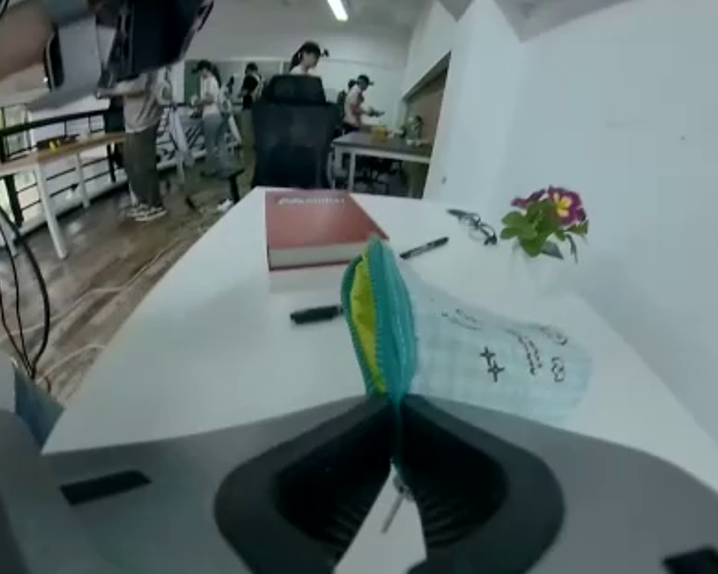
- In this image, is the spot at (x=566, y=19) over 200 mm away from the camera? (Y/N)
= Y
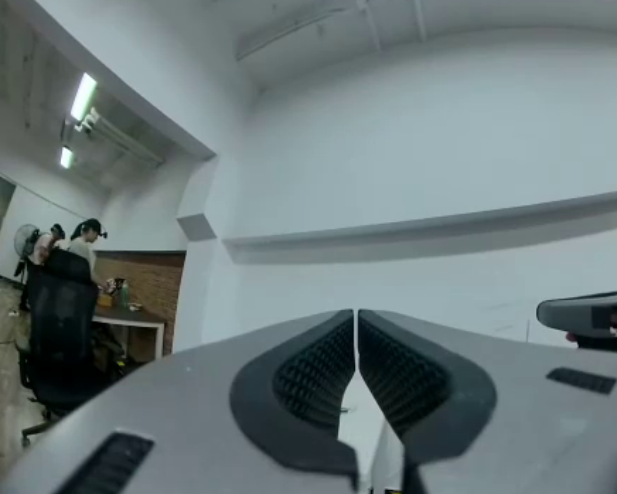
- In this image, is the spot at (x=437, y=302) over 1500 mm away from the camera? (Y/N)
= N
